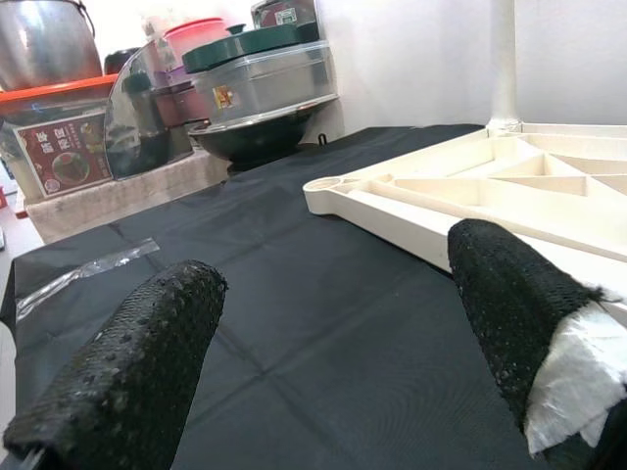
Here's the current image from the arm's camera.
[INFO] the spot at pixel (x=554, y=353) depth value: 2.5 inches.
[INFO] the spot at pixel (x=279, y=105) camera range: 38.4 inches.
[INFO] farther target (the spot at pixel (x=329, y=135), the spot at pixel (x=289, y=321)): The spot at pixel (x=329, y=135).
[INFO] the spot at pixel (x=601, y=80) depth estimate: 24.5 inches.
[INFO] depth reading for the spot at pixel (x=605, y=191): 13.9 inches.
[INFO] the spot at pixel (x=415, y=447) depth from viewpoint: 7.6 inches.
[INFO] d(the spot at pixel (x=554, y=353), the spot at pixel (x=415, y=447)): 6.1 inches.
